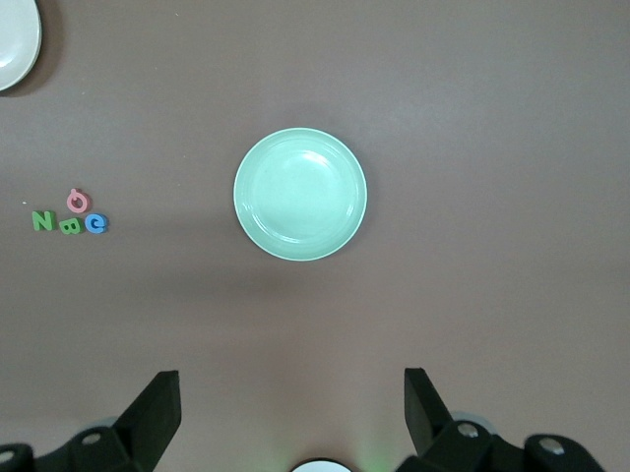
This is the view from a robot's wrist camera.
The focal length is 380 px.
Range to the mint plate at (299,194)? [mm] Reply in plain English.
The mint plate has a depth from the camera of 586 millimeters.
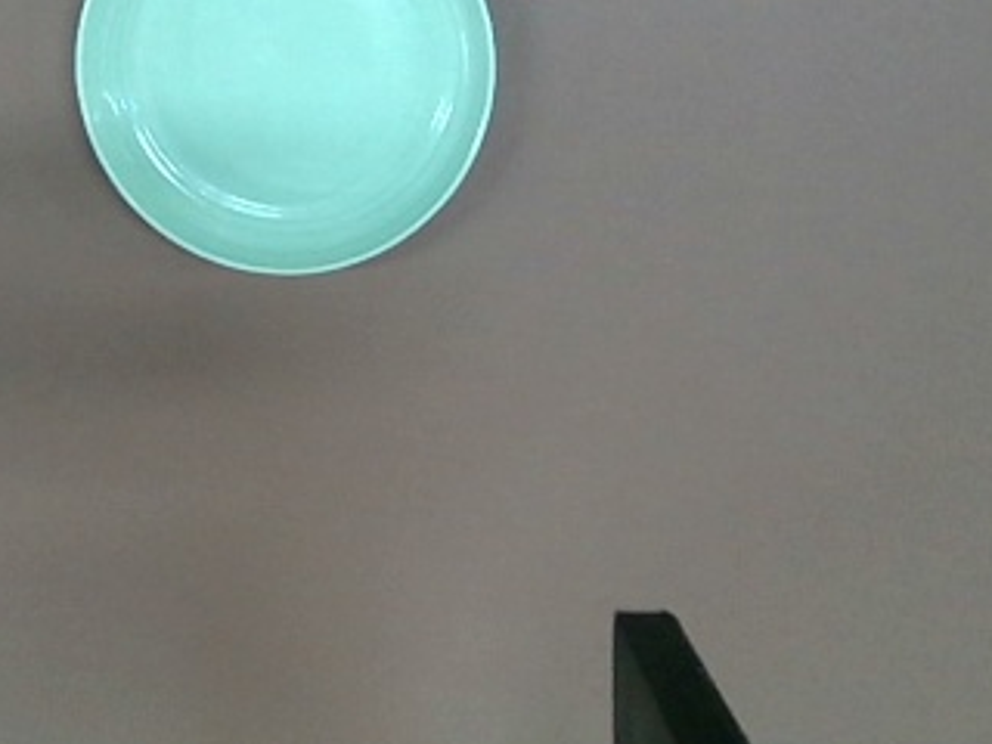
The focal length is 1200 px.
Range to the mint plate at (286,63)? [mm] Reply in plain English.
The mint plate has a depth from the camera of 587 millimeters.
